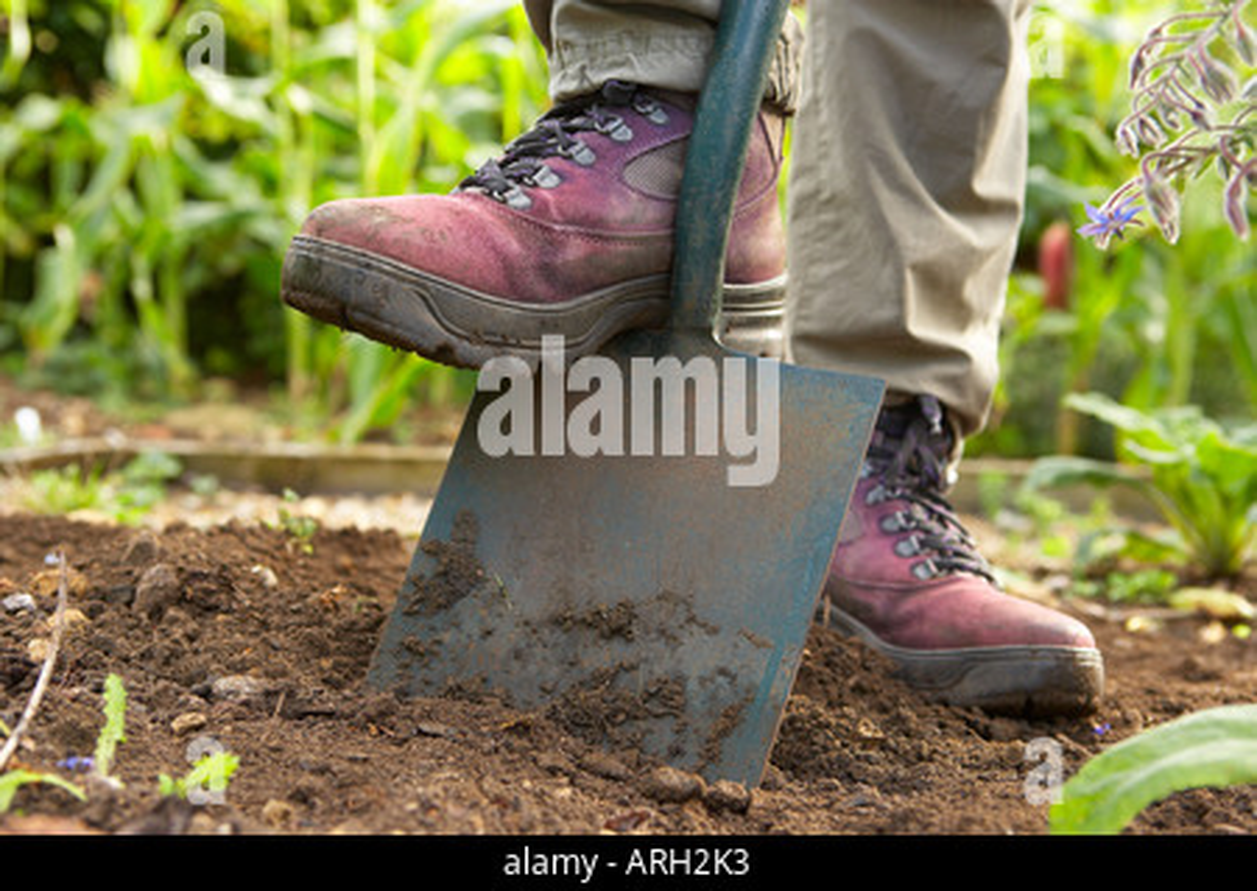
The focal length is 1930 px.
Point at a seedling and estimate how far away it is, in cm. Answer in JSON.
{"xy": [202, 777], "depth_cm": 92.0}
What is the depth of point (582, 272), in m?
1.11
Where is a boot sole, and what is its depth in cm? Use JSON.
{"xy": [465, 311], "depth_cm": 106.5}
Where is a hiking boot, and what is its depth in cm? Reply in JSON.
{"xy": [540, 238], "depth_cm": 109.9}
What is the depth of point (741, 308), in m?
1.16
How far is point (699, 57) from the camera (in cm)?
113.0
